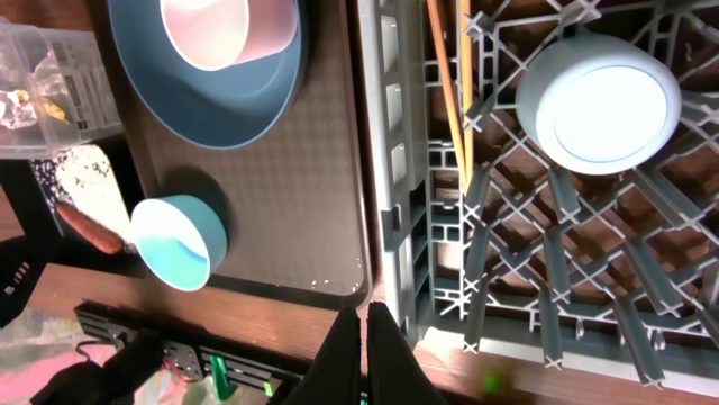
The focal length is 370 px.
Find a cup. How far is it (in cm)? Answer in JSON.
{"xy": [181, 236], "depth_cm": 47.6}
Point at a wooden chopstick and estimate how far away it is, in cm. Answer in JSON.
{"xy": [443, 61], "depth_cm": 26.0}
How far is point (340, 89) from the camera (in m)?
0.323
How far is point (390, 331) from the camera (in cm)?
7.6
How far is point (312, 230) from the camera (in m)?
0.392
